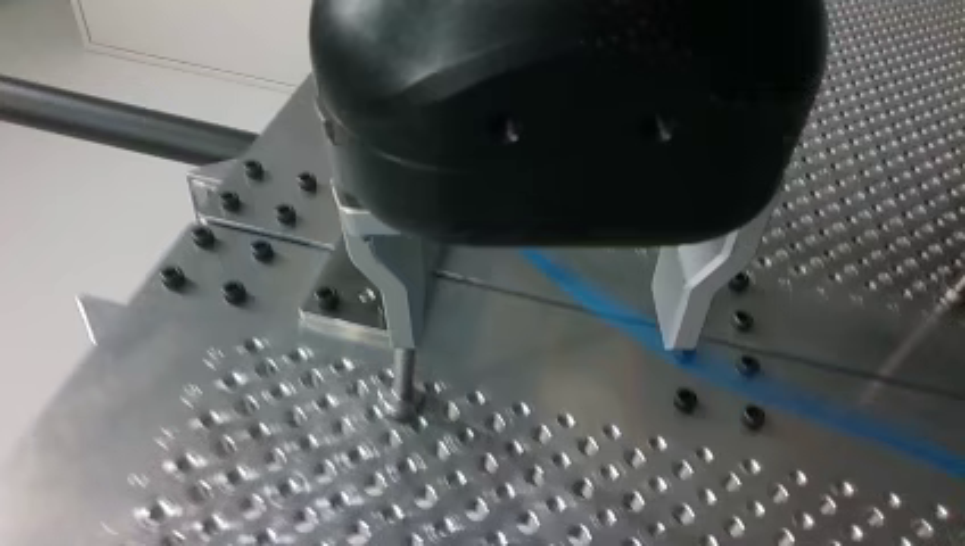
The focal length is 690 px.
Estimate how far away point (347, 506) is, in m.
0.261
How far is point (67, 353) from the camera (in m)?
1.170
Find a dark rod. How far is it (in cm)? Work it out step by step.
Pixel: (146, 130)
Edges: (118, 147), (128, 105)
Apparent size = √((128 - 118)² + (147 - 105)²) = 43 px
Physical size ≈ 2.9 cm
Depth = focal length · physical size / apparent size = 690 · 2.9 / 43 = 46.5 cm
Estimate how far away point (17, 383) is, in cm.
112.0
